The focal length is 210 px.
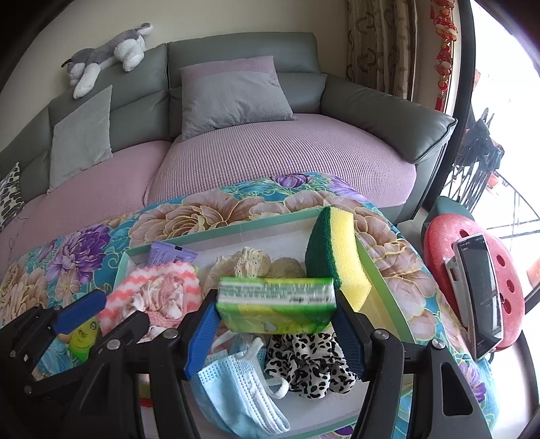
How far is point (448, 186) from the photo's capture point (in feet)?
3.459

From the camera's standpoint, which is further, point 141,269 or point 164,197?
point 164,197

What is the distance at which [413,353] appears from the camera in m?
0.064

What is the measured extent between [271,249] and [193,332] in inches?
7.06

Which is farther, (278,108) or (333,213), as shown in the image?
(278,108)

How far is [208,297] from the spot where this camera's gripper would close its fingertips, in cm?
4.4

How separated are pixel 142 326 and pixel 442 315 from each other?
0.289 m

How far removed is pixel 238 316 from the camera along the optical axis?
0.346 feet

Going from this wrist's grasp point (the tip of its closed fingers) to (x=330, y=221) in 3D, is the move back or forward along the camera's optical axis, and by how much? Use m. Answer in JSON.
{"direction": "forward", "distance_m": 0.047}

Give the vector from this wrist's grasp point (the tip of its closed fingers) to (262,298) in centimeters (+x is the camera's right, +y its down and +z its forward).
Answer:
(-0.7, -0.5, -2.5)

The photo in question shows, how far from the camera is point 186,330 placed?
0.257 ft

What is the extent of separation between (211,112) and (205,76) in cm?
18.7

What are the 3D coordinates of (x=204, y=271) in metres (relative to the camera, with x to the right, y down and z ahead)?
(-0.083, 0.039, 0.235)

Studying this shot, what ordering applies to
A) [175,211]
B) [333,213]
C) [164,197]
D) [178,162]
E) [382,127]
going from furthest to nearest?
1. [382,127]
2. [178,162]
3. [164,197]
4. [175,211]
5. [333,213]

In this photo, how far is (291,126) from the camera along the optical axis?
0.606 meters

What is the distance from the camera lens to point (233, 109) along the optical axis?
59.9cm

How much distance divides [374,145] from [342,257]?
1.822 feet

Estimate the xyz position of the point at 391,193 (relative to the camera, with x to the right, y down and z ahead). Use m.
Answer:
(0.364, -0.139, 0.557)

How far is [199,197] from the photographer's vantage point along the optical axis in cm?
35.6

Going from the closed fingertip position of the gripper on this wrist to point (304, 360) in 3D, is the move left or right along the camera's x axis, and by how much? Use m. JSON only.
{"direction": "right", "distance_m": 0.022}

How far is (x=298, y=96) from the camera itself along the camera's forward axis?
795 mm

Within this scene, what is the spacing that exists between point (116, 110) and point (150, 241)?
33.65 inches

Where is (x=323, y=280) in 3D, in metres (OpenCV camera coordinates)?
(0.028, 0.023, 0.112)

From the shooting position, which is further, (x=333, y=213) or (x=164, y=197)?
(x=164, y=197)

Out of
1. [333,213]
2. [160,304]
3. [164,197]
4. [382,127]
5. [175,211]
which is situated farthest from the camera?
[382,127]

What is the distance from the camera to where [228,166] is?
0.441 meters

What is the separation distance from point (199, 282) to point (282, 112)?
0.670 metres
